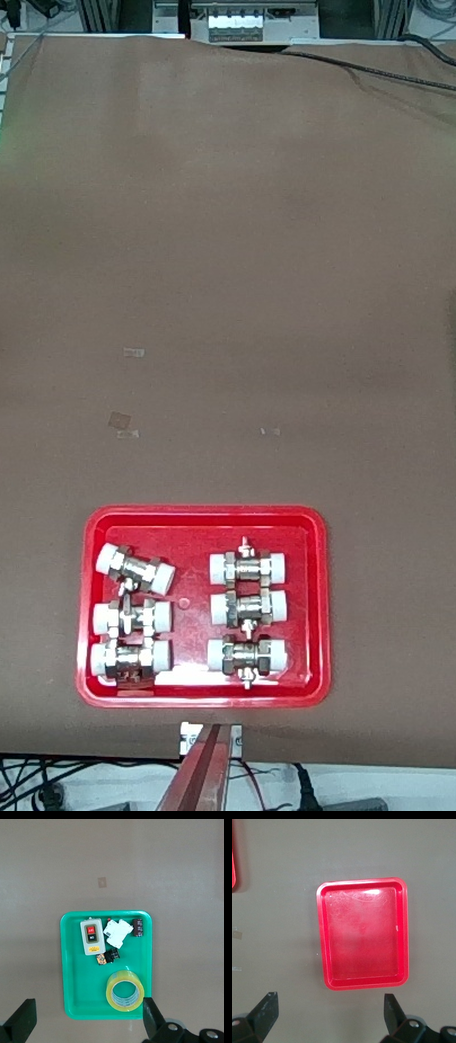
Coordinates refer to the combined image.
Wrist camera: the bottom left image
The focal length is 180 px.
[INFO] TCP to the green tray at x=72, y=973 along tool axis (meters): 0.395
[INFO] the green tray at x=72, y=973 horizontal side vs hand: left
